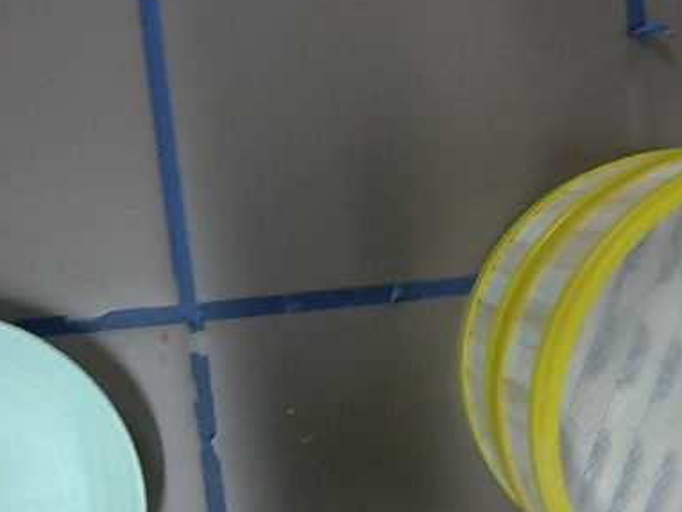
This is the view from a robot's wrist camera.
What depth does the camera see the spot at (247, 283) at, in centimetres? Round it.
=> 43 cm
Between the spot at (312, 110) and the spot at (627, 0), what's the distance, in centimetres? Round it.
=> 17 cm
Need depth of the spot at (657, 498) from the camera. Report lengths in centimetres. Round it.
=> 37 cm
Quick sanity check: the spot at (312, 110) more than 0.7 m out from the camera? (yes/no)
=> no
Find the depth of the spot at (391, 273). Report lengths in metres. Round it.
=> 0.44 m
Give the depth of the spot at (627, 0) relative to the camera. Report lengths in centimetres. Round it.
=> 44 cm
